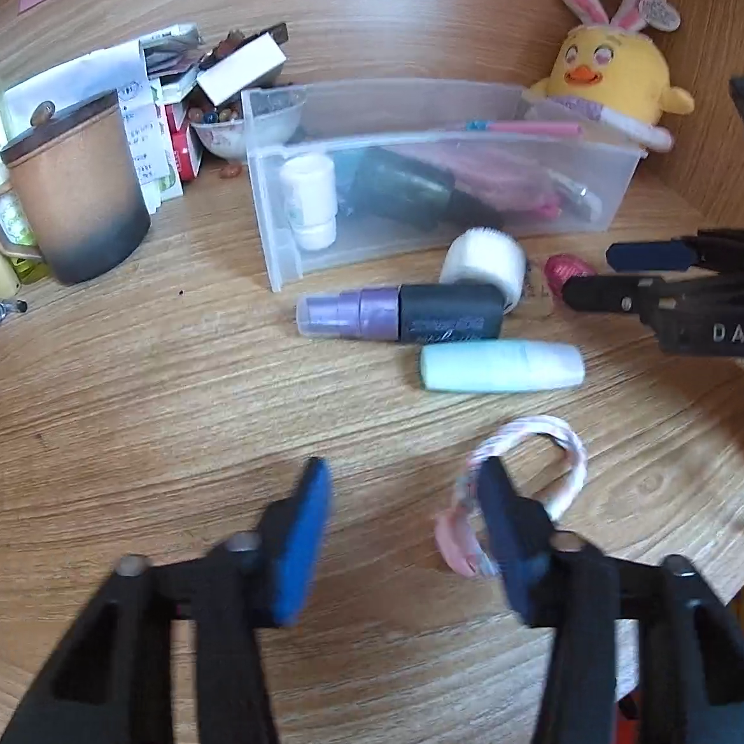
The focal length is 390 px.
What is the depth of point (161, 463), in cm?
13.2
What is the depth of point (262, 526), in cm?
8.1
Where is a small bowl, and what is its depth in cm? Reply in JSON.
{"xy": [227, 132], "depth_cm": 24.9}
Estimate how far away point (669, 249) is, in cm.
18.2
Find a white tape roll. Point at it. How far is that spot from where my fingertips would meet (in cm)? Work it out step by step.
Where the fingertips would meet: at (404, 471), depth ≈ 13.1 cm
White tape roll: at (484, 263), depth ≈ 16.1 cm
Forward = object depth - fingertip depth = 16.1 - 13.1 = 3.0 cm
Right of the fingertips ≈ 3.4 cm
Down from the fingertips ≈ -8.0 cm
Distance = sqrt(forward^2 + right^2 + down^2) = sqrt(3.0^2 + 3.4^2 + (-8.0)^2) = 9.2 cm
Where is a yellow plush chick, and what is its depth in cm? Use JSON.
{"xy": [615, 78], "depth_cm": 27.1}
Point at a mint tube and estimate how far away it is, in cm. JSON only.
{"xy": [501, 368], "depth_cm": 15.6}
